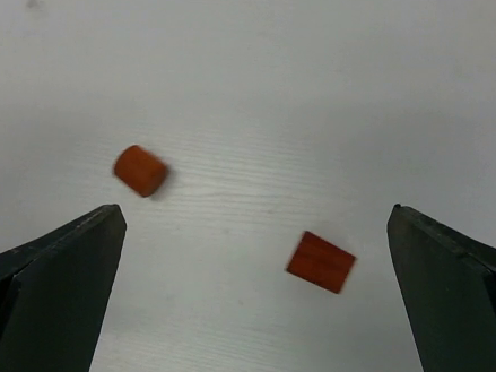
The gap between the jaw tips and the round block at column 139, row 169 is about 7.4 inches.
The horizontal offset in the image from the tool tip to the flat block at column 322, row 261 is 1.8 inches right.
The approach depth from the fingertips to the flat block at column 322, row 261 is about 2.3 inches.
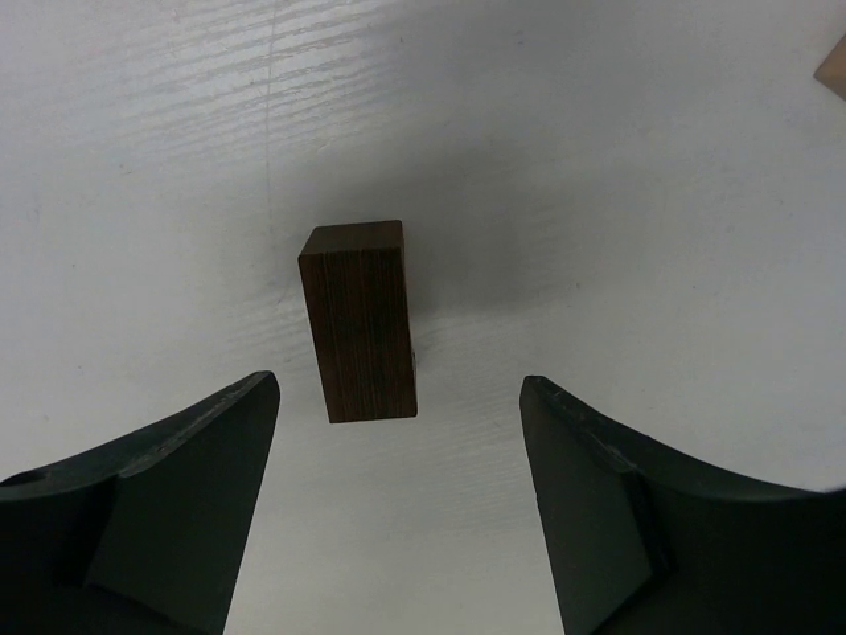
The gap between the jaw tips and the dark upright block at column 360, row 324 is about 0.8 inches.
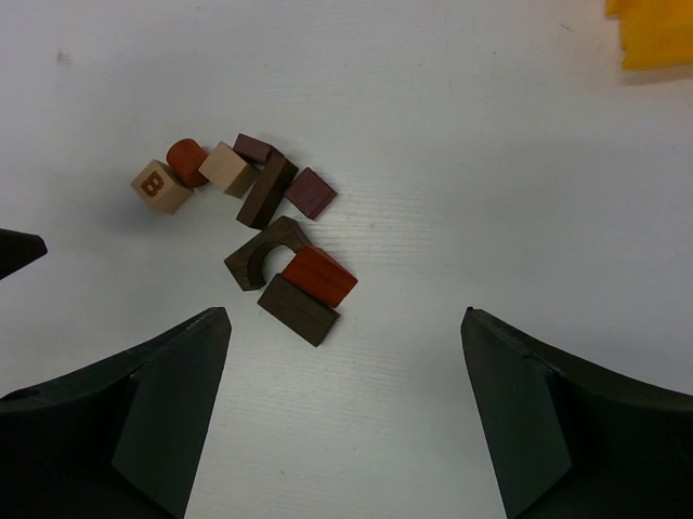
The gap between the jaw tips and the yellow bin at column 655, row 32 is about 10.9 inches.
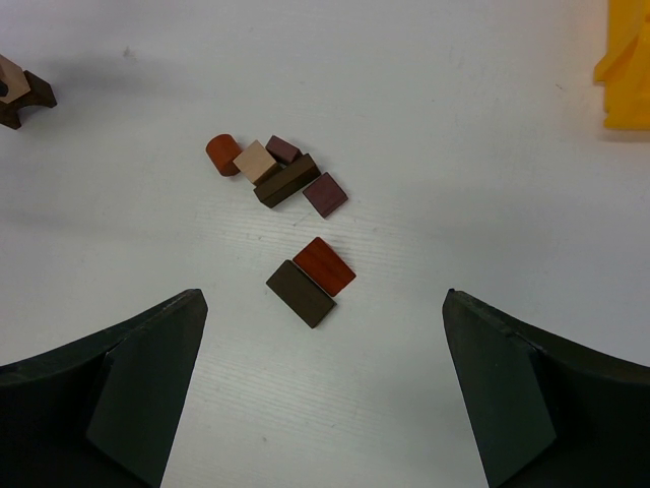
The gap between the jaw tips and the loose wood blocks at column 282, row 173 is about 8.7 inches.
